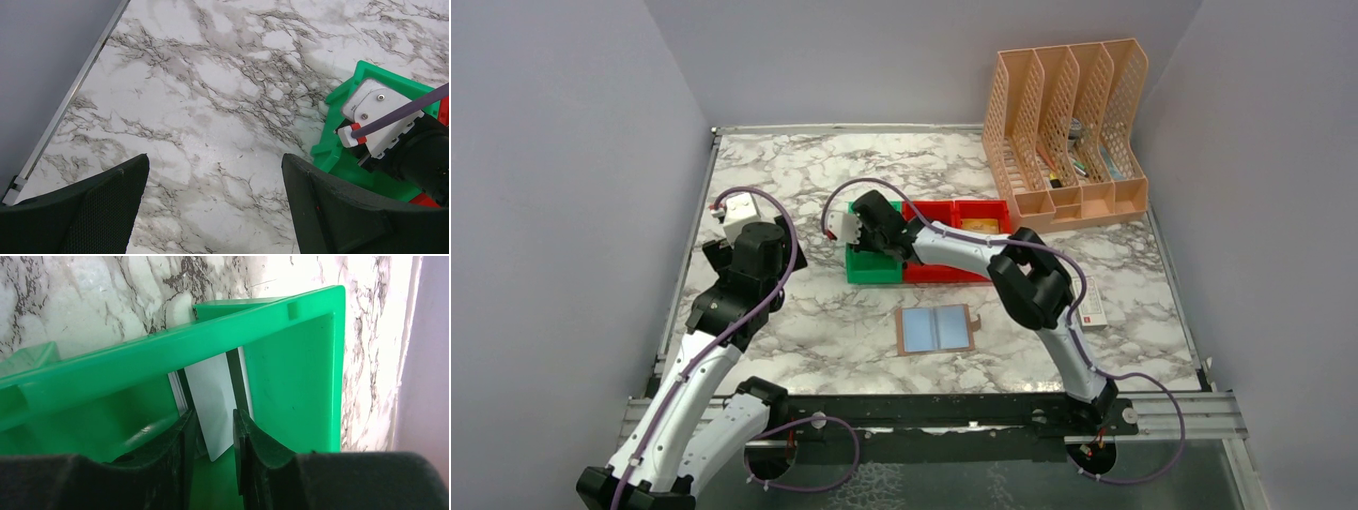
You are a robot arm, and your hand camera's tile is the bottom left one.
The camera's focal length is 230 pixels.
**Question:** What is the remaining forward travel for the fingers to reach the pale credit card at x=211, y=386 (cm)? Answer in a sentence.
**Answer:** In the gripper's forward direction, the gap from the tips to the pale credit card at x=211, y=386 measures 2.1 cm.

